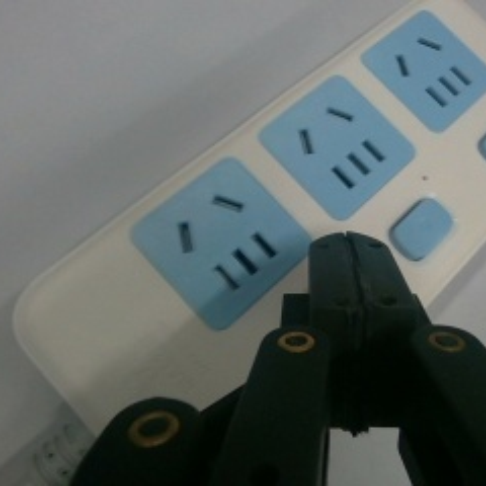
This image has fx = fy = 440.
Estimate the button seen at (x=422, y=225)'s real width, not how big it looks in the image. Use millimetres. Answer: 12
What depth does the camera see the button seen at (x=422, y=225) at? Use millimetres. Answer: 123
